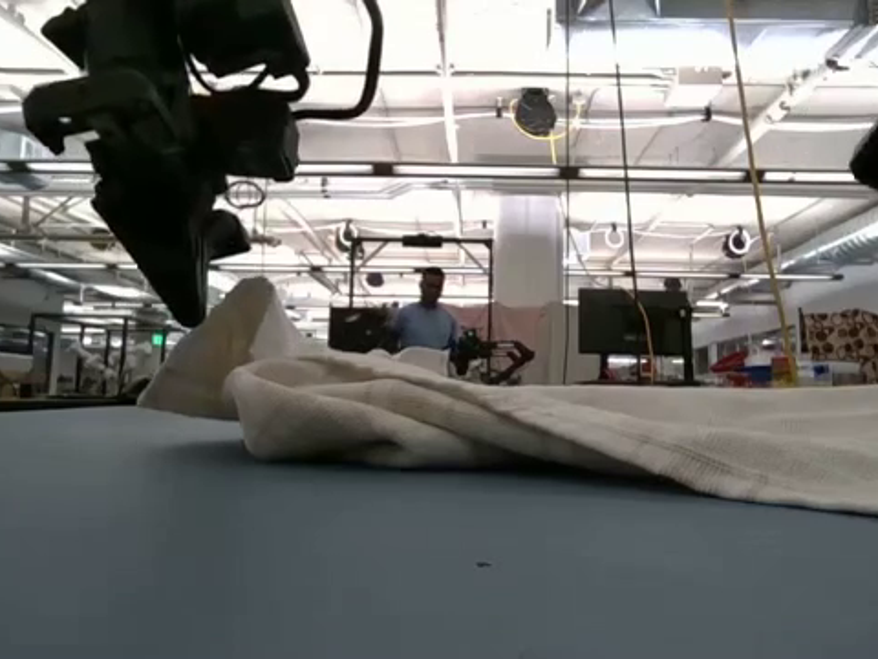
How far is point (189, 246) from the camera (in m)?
0.333
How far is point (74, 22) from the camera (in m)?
0.366
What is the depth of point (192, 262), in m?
0.333
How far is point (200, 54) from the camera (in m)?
0.373
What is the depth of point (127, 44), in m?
0.349
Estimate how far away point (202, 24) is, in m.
0.353
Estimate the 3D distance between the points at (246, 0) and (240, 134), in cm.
8.2
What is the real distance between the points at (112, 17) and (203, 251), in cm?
14.9
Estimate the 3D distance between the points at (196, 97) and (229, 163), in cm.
4.1
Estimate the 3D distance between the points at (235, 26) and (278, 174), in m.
0.088
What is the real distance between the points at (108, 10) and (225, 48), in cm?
6.9
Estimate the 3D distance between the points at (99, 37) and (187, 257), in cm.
14.5
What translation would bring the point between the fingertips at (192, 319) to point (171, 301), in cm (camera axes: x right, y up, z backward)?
-1.0, 1.0, 0.6
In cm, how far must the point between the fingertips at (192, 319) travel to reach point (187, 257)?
3.5
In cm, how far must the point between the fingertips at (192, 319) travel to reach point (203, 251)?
4.3
